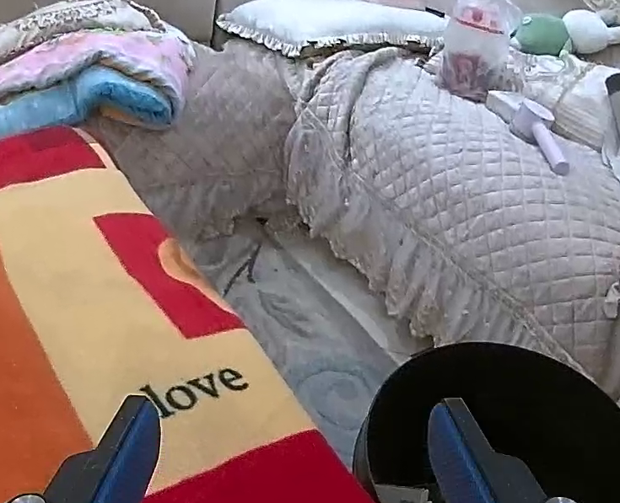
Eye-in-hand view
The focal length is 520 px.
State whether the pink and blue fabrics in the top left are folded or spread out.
Folded and stacked
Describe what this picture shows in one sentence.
A gripper's two fingers reach into a living space with a quilted, ruffle-edged cover over the furniture, a colourful blanket with the word "love" on it, a round black container and various small items.
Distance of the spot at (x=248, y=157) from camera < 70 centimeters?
no
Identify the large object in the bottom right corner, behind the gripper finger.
It is a round black container that looks like a bin.
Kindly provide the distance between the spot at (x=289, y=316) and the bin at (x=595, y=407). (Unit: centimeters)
79.5
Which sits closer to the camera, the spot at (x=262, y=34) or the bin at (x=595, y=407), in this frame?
bin at (x=595, y=407)
